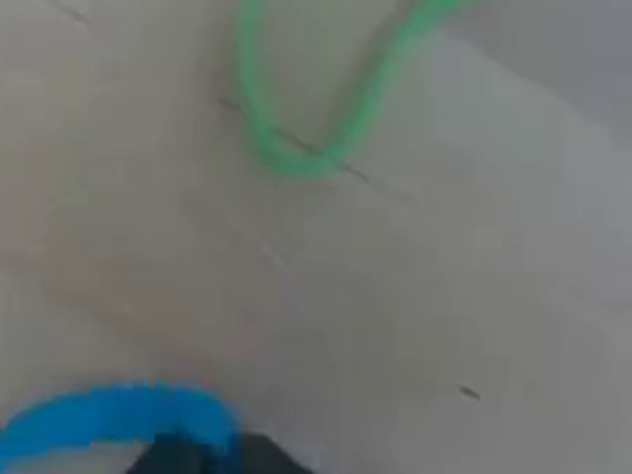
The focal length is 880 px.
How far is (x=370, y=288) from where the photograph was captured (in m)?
0.102

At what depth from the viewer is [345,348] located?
0.335 ft

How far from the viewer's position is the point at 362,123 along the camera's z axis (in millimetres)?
98

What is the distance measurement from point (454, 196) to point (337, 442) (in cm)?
3.1

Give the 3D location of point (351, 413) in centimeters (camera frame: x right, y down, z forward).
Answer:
(0.4, 2.0, 10.4)

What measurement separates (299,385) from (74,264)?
0.029 m

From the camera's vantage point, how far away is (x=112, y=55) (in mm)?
93

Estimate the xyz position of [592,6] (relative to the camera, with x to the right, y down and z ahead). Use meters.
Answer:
(0.027, -0.023, 0.101)

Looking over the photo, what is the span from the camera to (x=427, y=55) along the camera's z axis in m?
0.099

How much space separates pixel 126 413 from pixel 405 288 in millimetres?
35

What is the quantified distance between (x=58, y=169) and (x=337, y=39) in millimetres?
33

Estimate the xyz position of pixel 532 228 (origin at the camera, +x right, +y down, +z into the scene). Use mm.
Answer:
(23, -1, 103)

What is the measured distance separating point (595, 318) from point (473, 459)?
2.1 centimetres

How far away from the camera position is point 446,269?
0.103 m

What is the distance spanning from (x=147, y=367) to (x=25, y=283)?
1.7 centimetres

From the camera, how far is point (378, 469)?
105 millimetres

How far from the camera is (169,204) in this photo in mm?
96

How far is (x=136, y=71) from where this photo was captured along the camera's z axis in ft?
0.308
